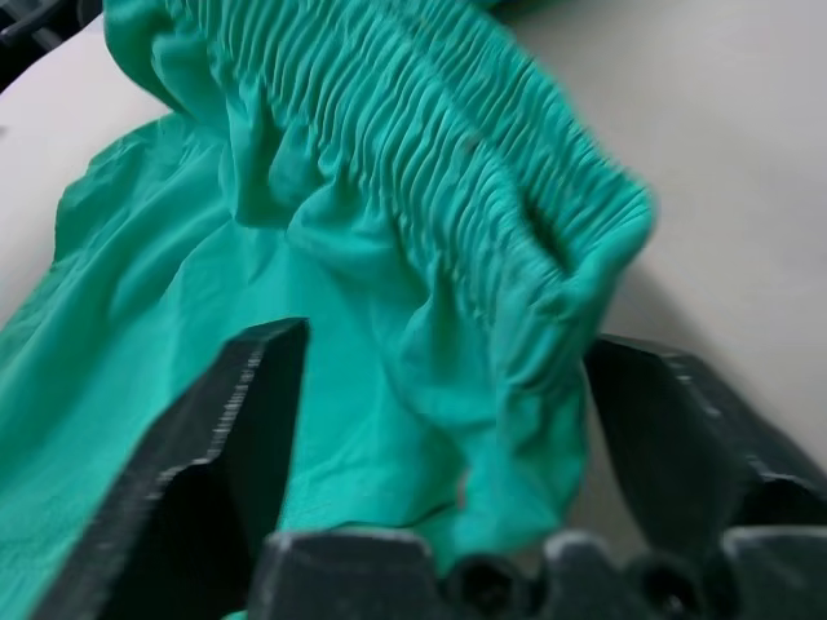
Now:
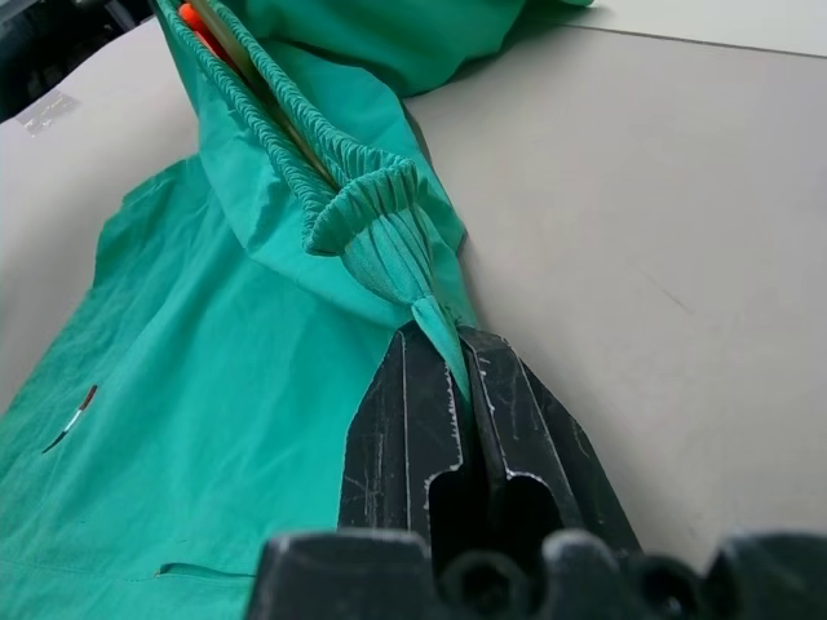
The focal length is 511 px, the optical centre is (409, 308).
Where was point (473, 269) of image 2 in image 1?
[643, 269]
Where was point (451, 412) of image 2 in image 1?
on the gripper
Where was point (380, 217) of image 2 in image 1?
moved
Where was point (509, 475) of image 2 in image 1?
on the gripper
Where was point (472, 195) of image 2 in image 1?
hidden
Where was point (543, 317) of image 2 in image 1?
[791, 329]
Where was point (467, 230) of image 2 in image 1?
hidden
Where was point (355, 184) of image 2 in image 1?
moved
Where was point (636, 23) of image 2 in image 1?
out of view
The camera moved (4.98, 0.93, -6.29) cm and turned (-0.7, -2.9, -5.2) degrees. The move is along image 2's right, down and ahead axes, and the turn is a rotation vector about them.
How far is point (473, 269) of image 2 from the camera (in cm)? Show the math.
Same point in image 1: (643, 269)
Lens distortion: small
With the camera's turn undone = (643, 269) rotated by (0.7, 2.9, 5.2) degrees = (678, 285)
Shift in x = 678 − 473 = 205 px
Pixels from centre = 678 − 409 = 269 px
Depth = (focal length × move right − pixels from centre × move ahead) / shift = (511 × 4.98 − 269 × (-6.29)) / 205 = (2544.78 − (-1692.01)) / 205 = 4236.79 / 205 = 20.7 cm
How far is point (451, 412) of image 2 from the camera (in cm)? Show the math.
Same point in image 1: it moves with the camera, so can't triangulate
Estimated depth ≈ 6.4 cm
